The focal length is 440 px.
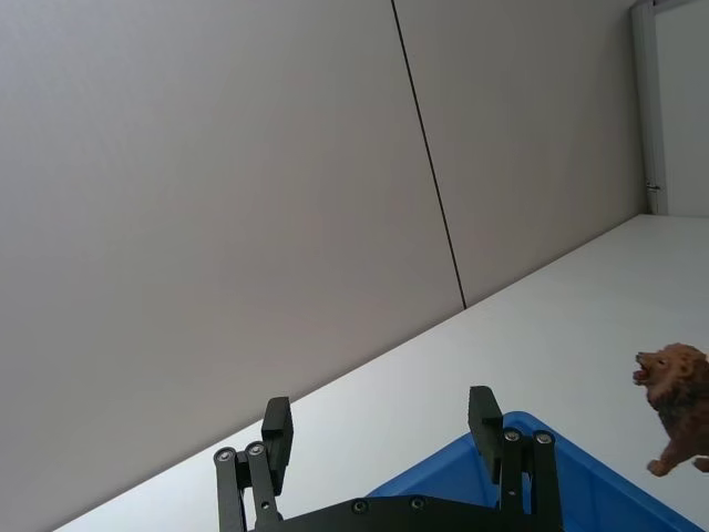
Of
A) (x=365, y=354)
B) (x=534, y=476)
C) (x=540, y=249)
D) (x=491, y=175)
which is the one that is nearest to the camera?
(x=534, y=476)

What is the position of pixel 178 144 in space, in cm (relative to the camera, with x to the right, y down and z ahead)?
(-18.7, -12.2, 45.9)

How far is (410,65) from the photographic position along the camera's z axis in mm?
563

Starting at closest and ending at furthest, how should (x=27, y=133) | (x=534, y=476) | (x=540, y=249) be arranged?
(x=534, y=476)
(x=27, y=133)
(x=540, y=249)

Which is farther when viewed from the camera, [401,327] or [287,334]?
[401,327]

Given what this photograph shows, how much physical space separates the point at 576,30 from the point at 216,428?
2.508ft

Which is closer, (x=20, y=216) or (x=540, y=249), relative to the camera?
(x=20, y=216)

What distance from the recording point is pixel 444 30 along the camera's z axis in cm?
57.4

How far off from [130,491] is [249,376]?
0.173m

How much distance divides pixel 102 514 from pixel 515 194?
0.669m

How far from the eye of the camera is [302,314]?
0.552 meters

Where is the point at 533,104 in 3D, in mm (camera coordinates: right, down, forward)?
(268, -234, 657)

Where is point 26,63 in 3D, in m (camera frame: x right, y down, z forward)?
(-0.300, -0.178, 0.393)

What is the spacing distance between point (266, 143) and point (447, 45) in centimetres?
28.3

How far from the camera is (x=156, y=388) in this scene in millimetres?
484

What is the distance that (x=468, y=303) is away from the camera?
67.2 centimetres

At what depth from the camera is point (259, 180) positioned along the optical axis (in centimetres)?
50.2

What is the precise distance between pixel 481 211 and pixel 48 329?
1.835 feet

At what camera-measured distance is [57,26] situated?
399mm

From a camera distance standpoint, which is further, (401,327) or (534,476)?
(401,327)

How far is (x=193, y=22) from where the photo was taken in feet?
1.467

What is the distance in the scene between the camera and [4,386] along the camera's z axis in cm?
42.0

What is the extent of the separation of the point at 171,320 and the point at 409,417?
28.1cm
